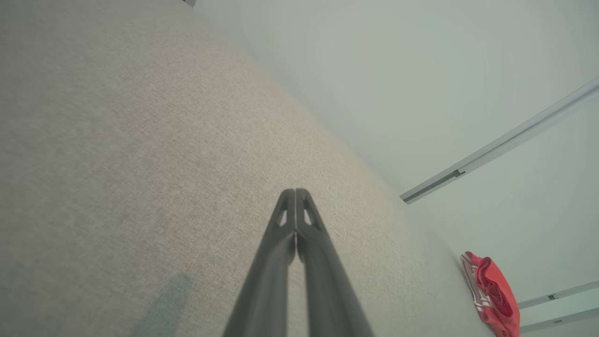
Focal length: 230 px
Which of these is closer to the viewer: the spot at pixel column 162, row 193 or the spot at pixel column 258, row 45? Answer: spot at pixel column 162, row 193
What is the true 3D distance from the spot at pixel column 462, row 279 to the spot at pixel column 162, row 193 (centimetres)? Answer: 63.8
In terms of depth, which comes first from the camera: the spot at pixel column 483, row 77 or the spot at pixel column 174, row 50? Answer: spot at pixel column 174, row 50
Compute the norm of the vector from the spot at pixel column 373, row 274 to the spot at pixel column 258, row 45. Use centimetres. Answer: 70.1
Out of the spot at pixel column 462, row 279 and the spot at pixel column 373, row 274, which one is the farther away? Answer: spot at pixel column 462, row 279
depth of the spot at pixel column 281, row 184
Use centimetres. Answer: 25.3
